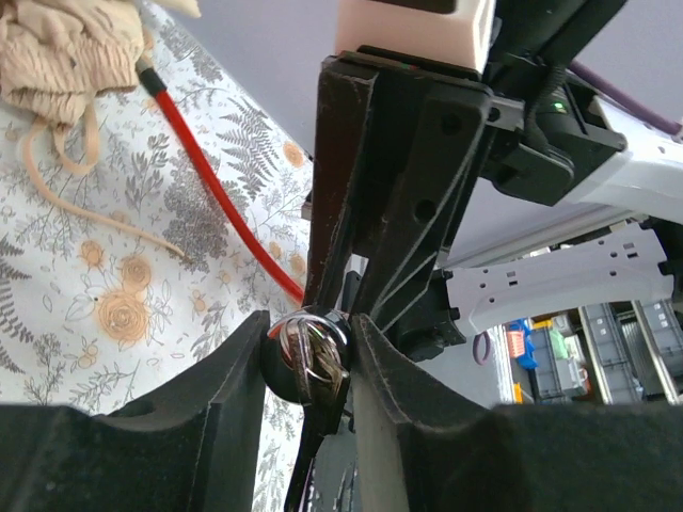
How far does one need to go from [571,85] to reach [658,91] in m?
0.43

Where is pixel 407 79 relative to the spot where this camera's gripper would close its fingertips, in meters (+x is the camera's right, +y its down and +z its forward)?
(0.034, -0.084, 0.019)

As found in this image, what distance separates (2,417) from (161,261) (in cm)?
39.7

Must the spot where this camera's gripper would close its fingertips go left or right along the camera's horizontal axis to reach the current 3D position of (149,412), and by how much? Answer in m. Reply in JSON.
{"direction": "left", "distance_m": 0.019}

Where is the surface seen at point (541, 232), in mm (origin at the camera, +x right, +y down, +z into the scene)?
(347, -41, 817)

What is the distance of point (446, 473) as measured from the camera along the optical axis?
1.78 inches

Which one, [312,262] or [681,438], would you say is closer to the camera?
[681,438]

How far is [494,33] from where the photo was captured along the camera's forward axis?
212 mm

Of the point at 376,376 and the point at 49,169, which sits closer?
the point at 376,376

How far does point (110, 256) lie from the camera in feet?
1.20

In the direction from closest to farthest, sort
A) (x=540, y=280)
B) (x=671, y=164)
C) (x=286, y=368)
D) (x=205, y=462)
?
1. (x=205, y=462)
2. (x=286, y=368)
3. (x=671, y=164)
4. (x=540, y=280)

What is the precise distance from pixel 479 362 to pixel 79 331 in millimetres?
760

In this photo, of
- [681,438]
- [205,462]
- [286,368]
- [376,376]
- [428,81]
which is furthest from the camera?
[428,81]

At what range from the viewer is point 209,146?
51.5 centimetres

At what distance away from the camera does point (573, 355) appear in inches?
151.10

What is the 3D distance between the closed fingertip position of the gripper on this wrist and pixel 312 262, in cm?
4.1

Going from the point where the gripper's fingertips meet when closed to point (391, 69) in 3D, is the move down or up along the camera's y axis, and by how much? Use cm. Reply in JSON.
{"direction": "up", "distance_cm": 8.8}

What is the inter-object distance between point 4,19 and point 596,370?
423.0 centimetres

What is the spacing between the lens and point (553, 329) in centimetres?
399.7

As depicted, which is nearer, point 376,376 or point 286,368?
point 376,376

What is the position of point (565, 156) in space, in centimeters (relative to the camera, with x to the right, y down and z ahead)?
(12.9, -5.8, 27.2)

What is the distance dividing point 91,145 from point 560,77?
0.35 m

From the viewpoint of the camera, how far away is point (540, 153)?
261 millimetres

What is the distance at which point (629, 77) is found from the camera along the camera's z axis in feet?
1.96

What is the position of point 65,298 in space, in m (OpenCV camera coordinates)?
(-0.204, 0.031, 0.325)

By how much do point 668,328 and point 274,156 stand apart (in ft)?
13.23

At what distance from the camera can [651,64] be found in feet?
1.92
